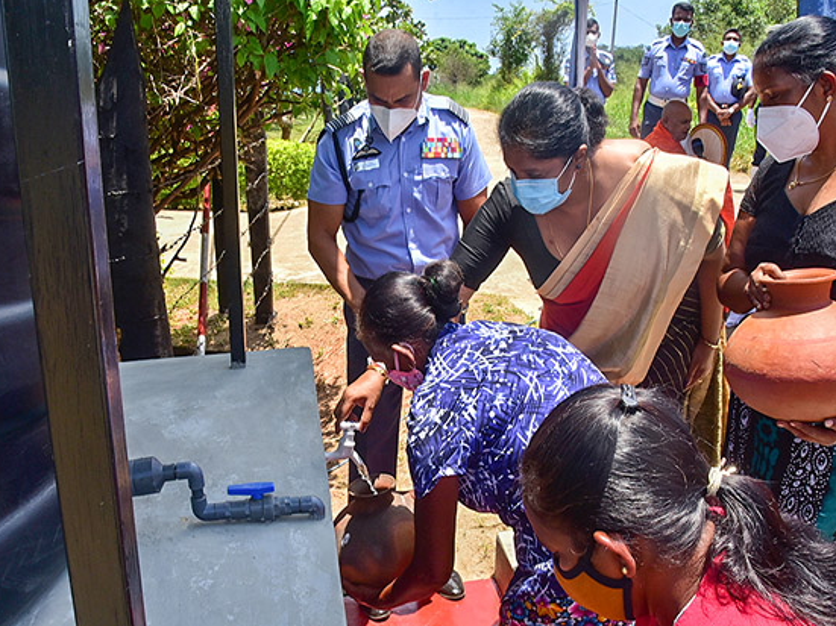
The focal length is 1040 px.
<question>Depth of the white face mask seen at [789, 129] from the viewer? A rough figure will do. Write numbers in words.</question>
<answer>one hundred ninety-eight centimetres</answer>
<question>Distance of the blue surgical face mask seen at [542, 191] from the lens? A rough figure will do. Write numbers in words.</question>
<answer>two hundred fifteen centimetres</answer>
<question>will need to grip the white face mask seen at [789, 129], how wide is it
A rough figure will do. Write numbers in words.</question>
<answer>fifteen centimetres</answer>
